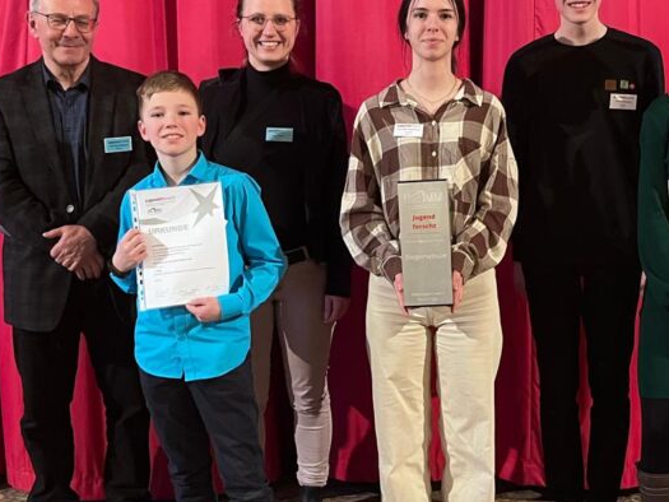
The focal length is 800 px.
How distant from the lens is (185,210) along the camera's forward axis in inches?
73.4

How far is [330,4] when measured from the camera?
2581mm

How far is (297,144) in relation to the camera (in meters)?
2.21

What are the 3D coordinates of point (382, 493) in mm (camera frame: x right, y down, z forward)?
(125, 595, 2012)

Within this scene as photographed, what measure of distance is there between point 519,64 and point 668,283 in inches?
28.0

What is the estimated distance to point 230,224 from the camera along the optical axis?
1889 millimetres

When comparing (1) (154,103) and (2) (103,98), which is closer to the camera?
(1) (154,103)

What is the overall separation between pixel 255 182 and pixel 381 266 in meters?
0.41

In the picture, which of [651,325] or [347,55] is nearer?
[651,325]

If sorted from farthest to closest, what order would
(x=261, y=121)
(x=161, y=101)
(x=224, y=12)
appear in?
1. (x=224, y=12)
2. (x=261, y=121)
3. (x=161, y=101)

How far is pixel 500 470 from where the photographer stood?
273 cm

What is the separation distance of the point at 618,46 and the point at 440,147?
593 mm

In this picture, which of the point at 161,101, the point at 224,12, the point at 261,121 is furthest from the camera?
the point at 224,12

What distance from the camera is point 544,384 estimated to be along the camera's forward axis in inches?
84.9

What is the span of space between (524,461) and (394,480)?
34.2 inches

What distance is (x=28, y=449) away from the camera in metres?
2.39

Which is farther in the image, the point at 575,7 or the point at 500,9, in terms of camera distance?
the point at 500,9

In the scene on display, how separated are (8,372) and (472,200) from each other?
1810 millimetres

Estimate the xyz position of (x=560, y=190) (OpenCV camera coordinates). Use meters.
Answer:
(0.59, -0.16, 2.04)

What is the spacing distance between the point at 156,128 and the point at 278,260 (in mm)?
414

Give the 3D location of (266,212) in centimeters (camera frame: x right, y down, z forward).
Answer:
(-17, -10, 208)

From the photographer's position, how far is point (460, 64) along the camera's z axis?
2.50 meters

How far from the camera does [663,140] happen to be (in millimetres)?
1849
